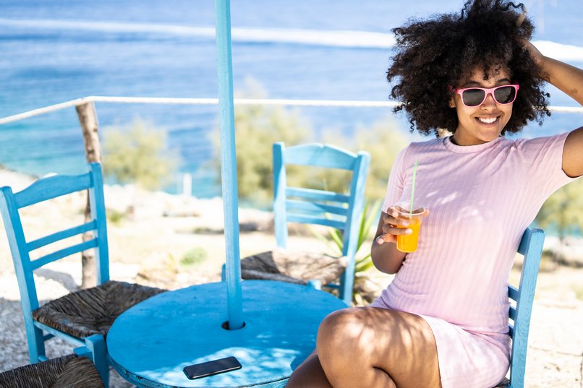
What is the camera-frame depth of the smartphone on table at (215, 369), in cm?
189.3
